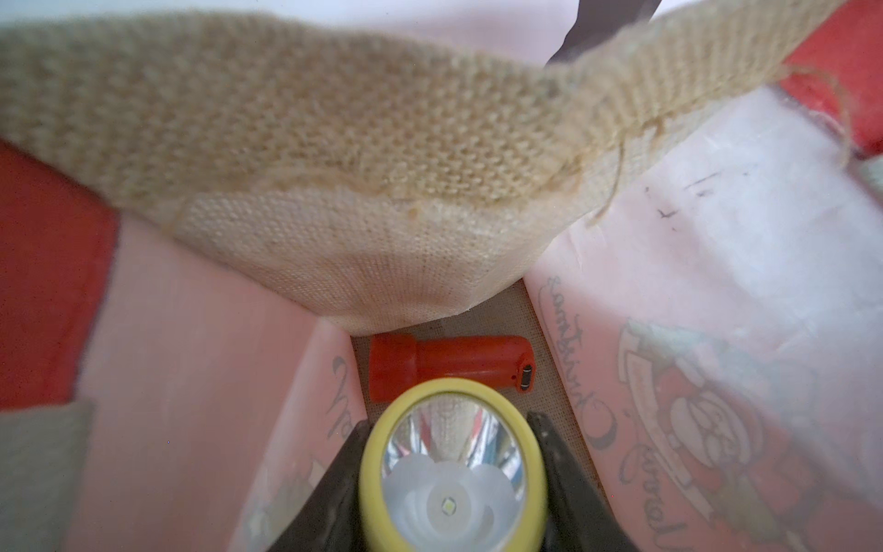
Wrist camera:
Q1. Considering the lettering located at (566, 329) and the held flashlight located at (451, 482), which is farther from the gripper's fingertip position?
A1. lettering

Q2. To bring the lettering located at (566, 329) to the bag located at (335, 120), is the motion to the right or to the left in the image?
A2. left

Q3. To get to the held flashlight located at (451, 482), does the bag located at (335, 120) need to travel up or down in the frame?
A3. down

